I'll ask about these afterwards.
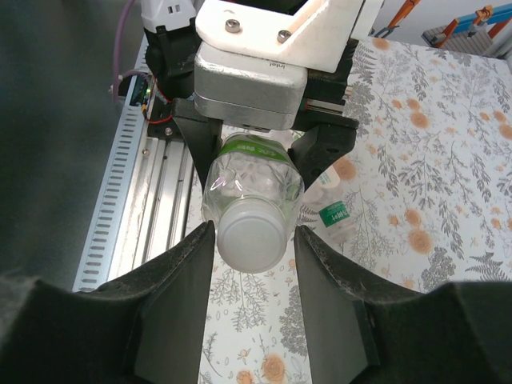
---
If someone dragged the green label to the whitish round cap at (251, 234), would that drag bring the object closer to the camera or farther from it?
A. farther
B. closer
B.
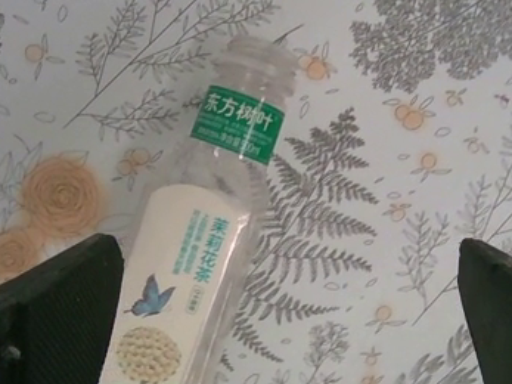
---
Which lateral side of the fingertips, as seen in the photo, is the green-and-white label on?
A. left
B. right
A.
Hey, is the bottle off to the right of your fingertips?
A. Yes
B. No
B.
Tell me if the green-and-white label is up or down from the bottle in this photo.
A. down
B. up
B.
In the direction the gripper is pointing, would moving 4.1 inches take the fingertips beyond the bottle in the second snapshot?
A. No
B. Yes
B.
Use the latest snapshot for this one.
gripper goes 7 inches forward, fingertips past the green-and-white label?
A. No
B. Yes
B.
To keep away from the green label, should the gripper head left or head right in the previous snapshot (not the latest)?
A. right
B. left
B.
